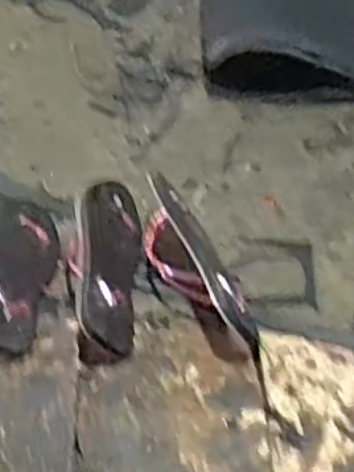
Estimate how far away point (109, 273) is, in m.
0.799
